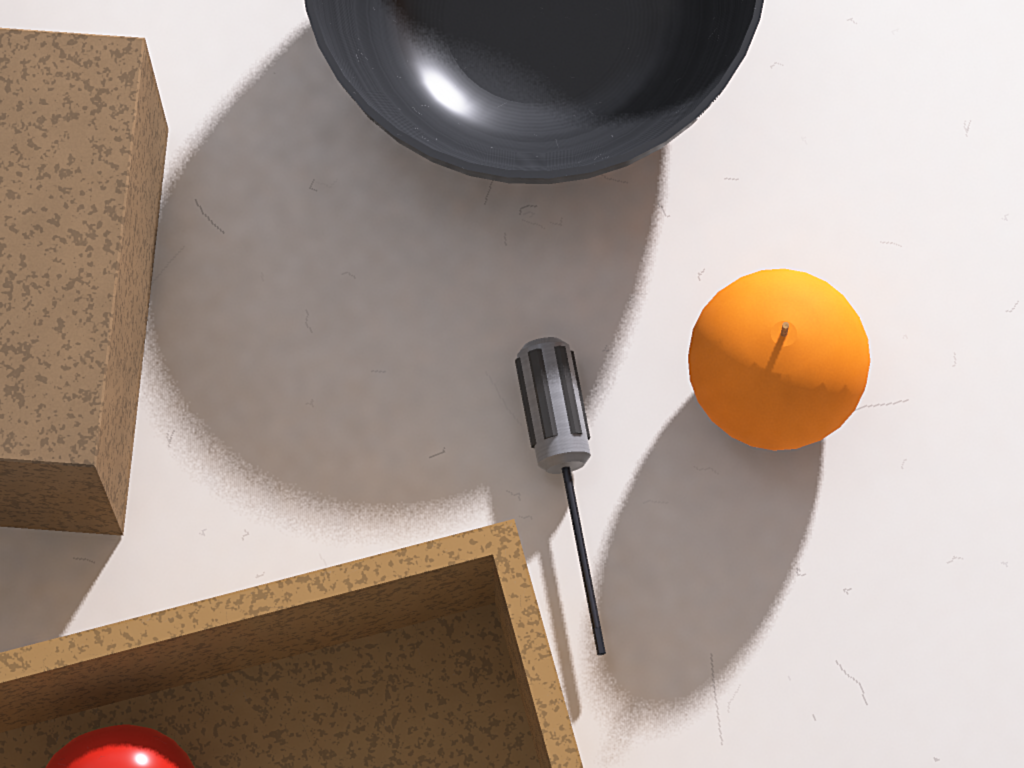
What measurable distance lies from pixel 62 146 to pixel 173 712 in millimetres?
214

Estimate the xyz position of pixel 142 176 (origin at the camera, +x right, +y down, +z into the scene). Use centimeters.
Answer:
(-13.8, -7.7, 141.5)

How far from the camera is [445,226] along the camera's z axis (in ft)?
4.83

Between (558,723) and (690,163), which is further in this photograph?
(690,163)

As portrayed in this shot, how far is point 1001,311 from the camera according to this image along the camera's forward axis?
1460 millimetres

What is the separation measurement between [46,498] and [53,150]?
12.7 cm

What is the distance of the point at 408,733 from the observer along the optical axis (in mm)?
1409

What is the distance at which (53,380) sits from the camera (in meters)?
1.35

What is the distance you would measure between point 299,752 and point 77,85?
25.9cm

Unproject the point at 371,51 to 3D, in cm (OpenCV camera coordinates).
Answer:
(-5.4, -12.9, 147.0)

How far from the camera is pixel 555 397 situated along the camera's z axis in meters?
1.43

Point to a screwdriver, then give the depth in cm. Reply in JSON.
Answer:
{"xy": [559, 433], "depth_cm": 142.4}

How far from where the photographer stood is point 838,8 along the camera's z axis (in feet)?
4.91

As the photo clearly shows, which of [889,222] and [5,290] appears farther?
[889,222]

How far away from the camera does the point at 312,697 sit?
1.41 m

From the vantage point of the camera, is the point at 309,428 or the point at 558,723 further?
the point at 309,428

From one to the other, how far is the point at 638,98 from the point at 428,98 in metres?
0.08

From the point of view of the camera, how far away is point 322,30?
1433mm
